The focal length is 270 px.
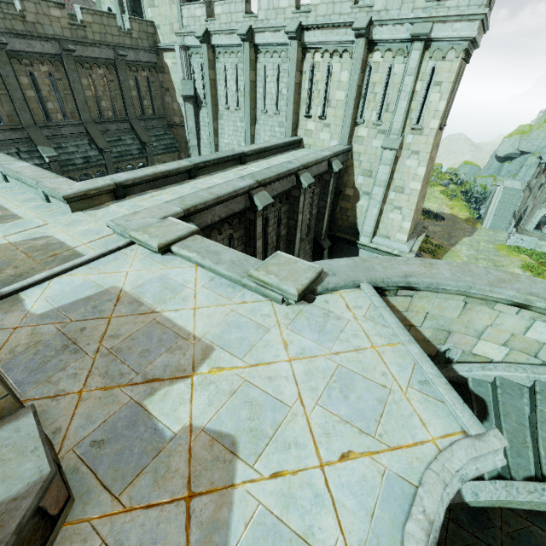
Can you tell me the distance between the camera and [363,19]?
40.3 feet

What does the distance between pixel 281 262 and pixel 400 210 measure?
1327cm

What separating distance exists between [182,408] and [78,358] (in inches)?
64.0

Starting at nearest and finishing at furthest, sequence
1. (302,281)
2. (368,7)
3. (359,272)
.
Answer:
(302,281) → (359,272) → (368,7)

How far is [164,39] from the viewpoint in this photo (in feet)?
63.0

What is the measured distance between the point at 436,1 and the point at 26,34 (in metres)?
19.7

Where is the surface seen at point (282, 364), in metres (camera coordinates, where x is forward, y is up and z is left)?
(3.54, -1.19, -0.13)

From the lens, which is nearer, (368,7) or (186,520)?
(186,520)

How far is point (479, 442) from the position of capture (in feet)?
9.16

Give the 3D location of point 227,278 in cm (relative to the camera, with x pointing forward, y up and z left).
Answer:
(499, -10, 83)

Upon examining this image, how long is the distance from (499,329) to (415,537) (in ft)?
15.3

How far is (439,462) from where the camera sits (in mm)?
2625

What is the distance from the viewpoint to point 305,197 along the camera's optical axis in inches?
536

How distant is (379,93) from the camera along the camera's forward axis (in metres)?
13.8

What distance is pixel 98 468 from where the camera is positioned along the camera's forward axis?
253 cm

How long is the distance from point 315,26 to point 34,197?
14874mm

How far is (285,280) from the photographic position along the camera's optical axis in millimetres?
4398

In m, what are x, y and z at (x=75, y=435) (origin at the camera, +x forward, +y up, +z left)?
(2.76, -1.64, 2.00)

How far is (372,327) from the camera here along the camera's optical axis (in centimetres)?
416

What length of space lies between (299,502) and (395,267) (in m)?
4.20

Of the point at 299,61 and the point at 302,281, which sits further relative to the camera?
the point at 299,61

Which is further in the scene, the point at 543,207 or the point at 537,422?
the point at 543,207

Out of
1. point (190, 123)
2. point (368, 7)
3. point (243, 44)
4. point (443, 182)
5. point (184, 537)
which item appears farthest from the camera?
point (443, 182)
